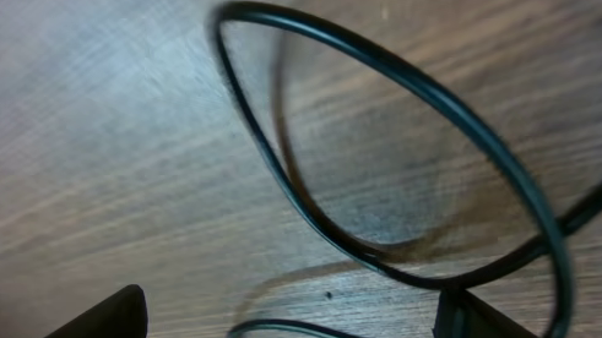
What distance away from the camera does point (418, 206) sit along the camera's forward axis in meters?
0.111

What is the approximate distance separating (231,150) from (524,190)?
8.2 centimetres

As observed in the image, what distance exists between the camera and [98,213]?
6.18 inches

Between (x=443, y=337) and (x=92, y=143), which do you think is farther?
(x=92, y=143)

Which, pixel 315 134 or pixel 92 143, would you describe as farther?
pixel 92 143

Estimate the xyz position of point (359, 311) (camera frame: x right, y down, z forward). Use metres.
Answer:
(0.020, 0.048, 0.134)

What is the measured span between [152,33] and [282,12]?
0.042m

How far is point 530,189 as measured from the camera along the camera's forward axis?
0.324 feet

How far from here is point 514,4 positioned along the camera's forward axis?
0.084 metres

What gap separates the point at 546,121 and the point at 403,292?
0.210ft

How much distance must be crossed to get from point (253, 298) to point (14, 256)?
129 mm

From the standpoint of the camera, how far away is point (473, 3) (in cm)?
8.6

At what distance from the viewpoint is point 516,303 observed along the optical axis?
0.373 feet

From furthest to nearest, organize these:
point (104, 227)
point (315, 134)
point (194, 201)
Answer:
point (104, 227) → point (194, 201) → point (315, 134)

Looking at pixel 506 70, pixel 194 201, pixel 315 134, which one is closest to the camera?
pixel 506 70

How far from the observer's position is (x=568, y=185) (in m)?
0.096

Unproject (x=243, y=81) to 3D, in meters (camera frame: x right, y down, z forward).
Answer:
(-0.016, -0.025, 0.112)

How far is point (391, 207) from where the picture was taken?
0.114 m

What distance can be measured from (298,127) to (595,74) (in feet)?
0.231

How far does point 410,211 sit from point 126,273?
0.121m

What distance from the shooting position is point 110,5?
0.116m

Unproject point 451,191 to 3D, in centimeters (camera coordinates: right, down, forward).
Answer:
(4.0, 0.6, 10.6)

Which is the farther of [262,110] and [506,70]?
[262,110]
